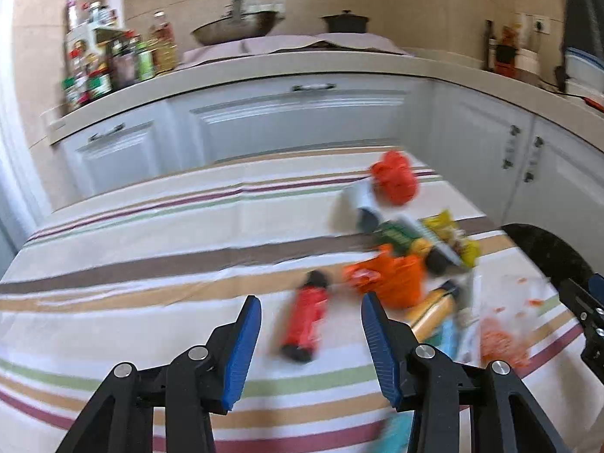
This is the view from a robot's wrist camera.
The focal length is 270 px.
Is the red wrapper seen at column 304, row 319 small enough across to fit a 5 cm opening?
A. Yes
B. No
A. Yes
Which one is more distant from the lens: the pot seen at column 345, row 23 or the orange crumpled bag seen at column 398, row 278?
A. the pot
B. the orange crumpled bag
A. the pot
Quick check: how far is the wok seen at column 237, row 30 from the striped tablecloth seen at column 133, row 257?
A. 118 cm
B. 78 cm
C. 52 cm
B. 78 cm
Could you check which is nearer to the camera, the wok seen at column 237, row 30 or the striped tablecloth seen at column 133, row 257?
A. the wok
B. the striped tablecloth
B. the striped tablecloth
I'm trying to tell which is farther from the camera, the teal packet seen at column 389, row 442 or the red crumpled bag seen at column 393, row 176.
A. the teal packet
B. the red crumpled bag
B. the red crumpled bag
